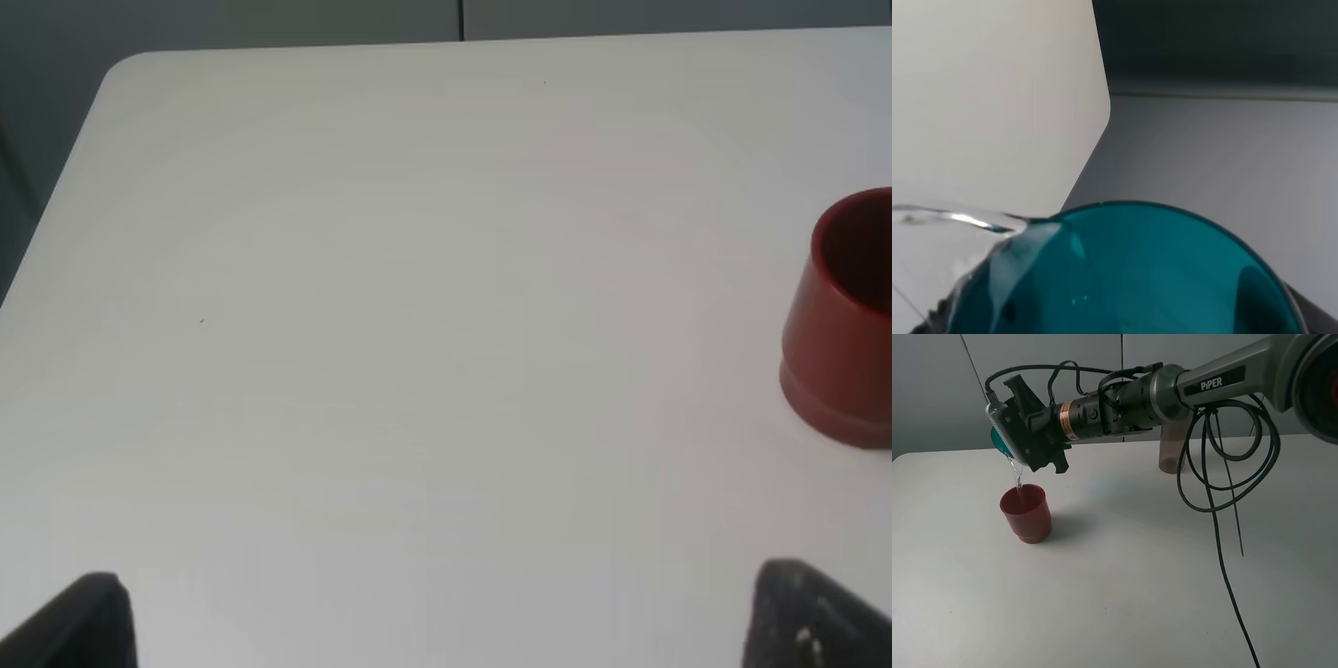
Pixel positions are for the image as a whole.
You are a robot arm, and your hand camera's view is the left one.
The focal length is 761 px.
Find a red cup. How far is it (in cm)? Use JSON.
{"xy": [846, 324], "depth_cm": 33.2}
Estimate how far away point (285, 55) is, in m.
0.652
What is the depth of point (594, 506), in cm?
37.6
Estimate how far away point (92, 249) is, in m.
0.522
